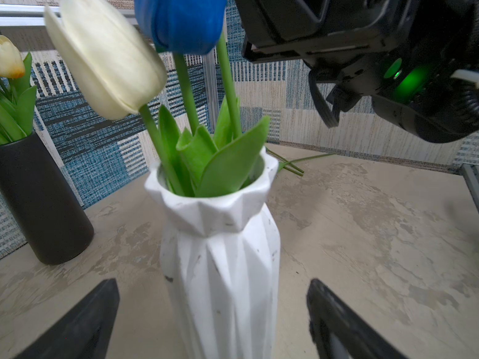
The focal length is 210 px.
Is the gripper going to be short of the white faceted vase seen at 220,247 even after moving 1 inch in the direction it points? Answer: no
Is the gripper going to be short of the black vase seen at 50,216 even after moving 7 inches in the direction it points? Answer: yes
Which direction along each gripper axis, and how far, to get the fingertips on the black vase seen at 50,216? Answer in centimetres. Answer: 26.4 centimetres to the left / 13.0 centimetres down / 22.2 centimetres forward
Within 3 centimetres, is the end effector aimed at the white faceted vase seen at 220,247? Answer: yes
